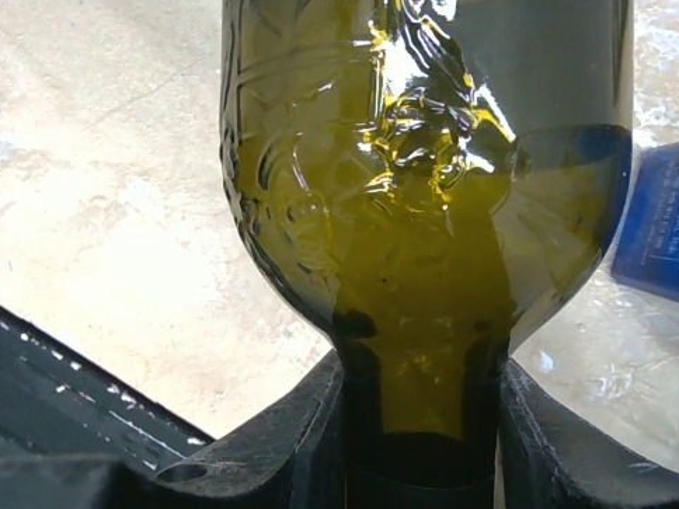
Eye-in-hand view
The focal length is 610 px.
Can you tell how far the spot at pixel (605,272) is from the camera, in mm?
Around 251 mm.
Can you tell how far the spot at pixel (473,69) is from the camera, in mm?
Around 93 mm.
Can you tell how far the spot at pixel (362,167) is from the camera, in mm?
Around 96 mm.
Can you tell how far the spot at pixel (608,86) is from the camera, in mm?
Around 100 mm.
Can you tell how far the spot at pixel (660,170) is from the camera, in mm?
Around 223 mm.
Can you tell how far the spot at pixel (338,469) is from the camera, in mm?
Around 105 mm.
